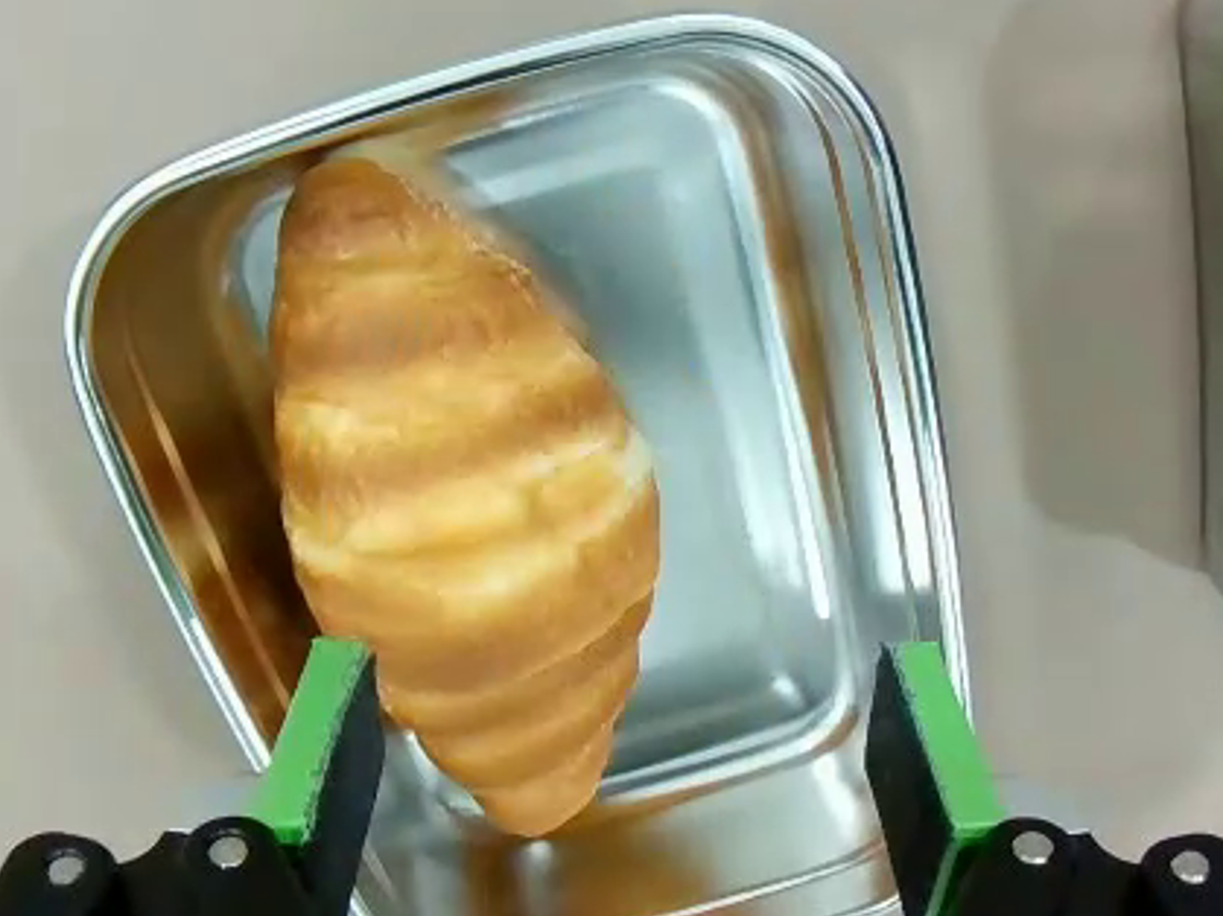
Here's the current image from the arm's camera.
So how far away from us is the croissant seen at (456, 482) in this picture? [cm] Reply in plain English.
The camera is 17.3 cm from the croissant seen at (456, 482).
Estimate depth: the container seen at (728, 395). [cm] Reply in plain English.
About 21.7 cm from the camera.
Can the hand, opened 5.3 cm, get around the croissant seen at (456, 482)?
No
